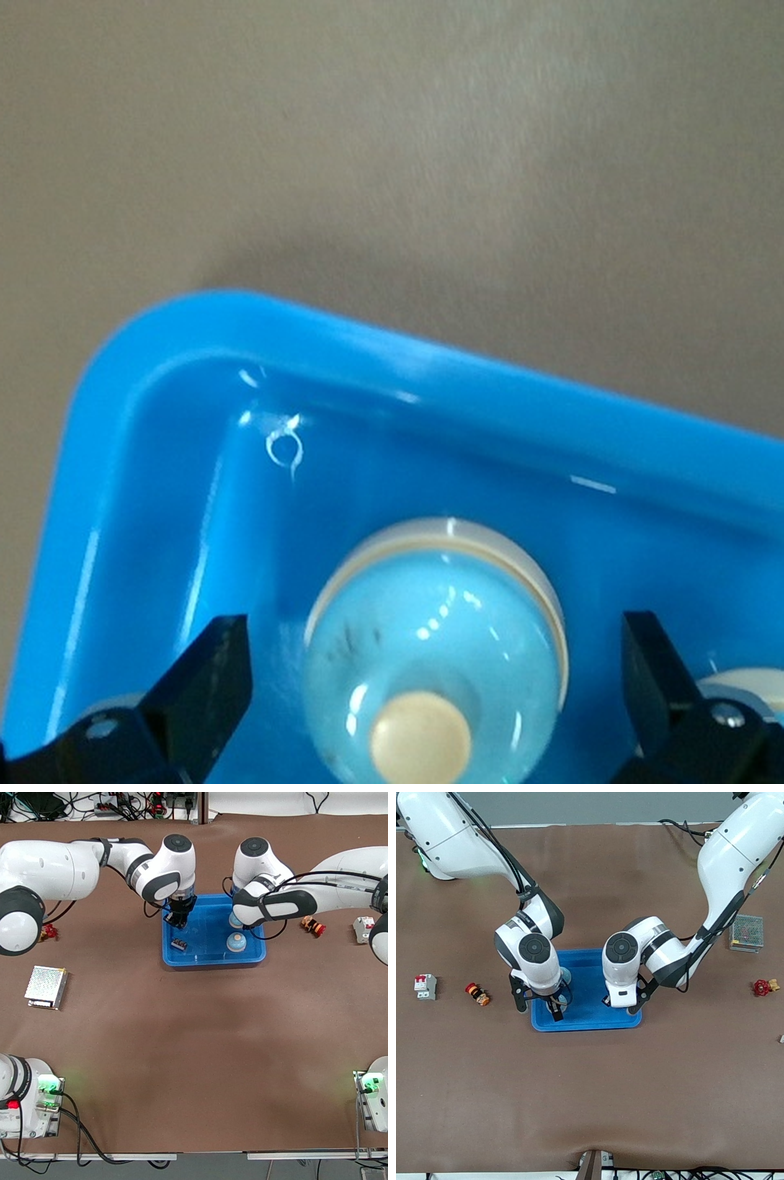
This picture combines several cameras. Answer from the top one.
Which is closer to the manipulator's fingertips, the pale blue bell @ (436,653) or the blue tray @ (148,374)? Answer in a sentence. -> Go with the pale blue bell.
